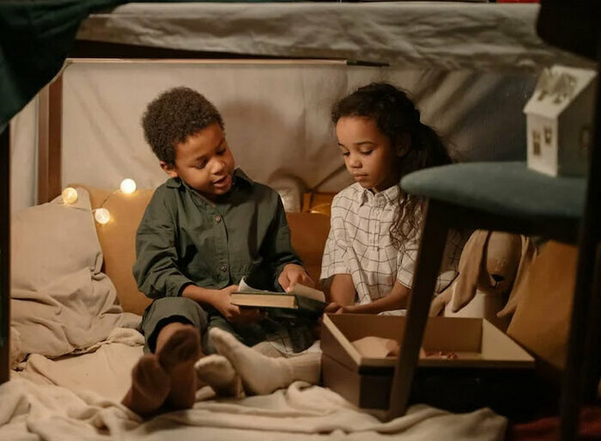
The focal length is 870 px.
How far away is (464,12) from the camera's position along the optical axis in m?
1.32

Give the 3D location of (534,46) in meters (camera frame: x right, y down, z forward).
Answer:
(0.35, -0.26, 1.30)

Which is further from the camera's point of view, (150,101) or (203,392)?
(150,101)

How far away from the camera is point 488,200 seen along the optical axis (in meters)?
1.13

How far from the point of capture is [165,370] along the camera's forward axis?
134cm

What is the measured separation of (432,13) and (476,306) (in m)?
0.73

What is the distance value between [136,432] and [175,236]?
61cm

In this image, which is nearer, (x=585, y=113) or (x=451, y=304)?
(x=585, y=113)

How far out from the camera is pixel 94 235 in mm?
2174

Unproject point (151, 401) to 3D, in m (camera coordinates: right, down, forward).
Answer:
(-0.24, 0.29, 1.40)

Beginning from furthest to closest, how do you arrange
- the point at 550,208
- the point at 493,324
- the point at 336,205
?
the point at 336,205
the point at 493,324
the point at 550,208

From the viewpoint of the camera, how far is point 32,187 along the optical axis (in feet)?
7.77

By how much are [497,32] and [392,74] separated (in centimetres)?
96

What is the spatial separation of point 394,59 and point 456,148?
879mm

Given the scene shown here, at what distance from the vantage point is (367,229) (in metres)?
2.02

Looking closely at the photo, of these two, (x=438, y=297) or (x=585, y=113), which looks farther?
(x=438, y=297)

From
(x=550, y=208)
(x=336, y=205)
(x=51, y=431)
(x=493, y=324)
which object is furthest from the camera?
(x=336, y=205)

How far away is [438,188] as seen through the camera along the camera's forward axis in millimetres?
1206

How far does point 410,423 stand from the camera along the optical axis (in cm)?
140

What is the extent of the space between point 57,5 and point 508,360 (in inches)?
37.9

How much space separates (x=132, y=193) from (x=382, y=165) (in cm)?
70

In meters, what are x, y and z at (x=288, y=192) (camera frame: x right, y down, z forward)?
(-0.03, -0.08, 2.32)

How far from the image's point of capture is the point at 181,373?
140 centimetres
